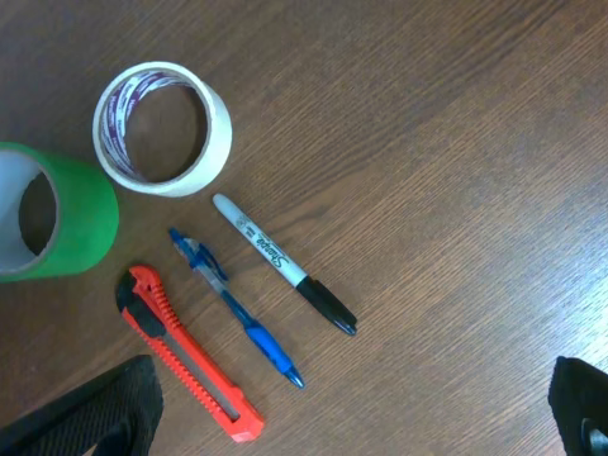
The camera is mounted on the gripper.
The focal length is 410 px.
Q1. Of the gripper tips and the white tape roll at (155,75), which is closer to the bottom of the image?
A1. The gripper tips

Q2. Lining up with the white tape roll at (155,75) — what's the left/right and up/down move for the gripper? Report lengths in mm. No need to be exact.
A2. Left 145 millimeters, then up 49 millimeters

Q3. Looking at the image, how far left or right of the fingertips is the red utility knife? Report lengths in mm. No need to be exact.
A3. Left 153 millimeters

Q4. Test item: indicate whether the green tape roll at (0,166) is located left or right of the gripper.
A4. Left

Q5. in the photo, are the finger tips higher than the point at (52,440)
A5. Yes

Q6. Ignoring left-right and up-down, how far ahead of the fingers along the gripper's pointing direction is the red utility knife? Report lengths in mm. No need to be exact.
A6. 167 millimeters

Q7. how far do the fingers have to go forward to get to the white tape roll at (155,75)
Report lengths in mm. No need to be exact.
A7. 232 millimeters

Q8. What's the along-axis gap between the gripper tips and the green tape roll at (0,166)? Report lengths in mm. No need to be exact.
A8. 194 millimeters

